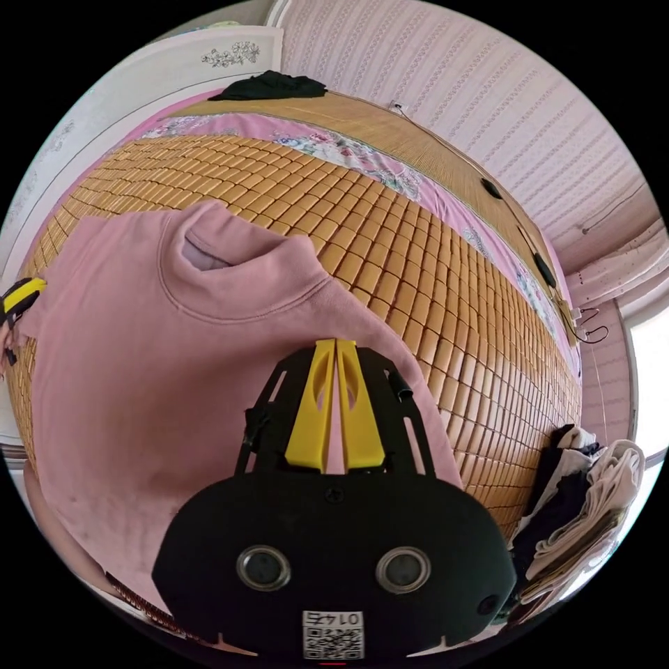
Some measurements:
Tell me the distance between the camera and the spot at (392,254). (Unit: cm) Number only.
23.6

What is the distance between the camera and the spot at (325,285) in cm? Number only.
16.1

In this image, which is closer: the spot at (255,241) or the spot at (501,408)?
spot at (255,241)

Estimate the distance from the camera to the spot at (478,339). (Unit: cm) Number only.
24.4

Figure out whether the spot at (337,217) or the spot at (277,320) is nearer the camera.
spot at (277,320)

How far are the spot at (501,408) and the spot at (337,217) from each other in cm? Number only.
36.9

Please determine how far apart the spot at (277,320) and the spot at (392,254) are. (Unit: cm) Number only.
17.3

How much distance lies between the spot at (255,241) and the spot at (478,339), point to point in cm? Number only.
31.0

